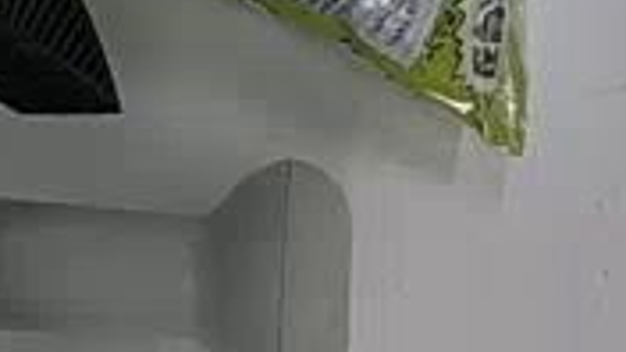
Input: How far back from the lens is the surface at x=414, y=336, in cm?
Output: About 28.2cm.
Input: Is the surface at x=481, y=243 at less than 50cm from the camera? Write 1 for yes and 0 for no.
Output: 1
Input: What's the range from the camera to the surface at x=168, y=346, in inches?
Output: The surface at x=168, y=346 sits about 9.3in away.
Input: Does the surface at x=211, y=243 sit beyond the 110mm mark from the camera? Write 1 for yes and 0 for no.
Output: 1
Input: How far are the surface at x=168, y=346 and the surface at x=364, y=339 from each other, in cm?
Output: Roughly 7.1cm in a straight line.
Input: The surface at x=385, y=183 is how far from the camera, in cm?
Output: Somewhere near 28.5cm.
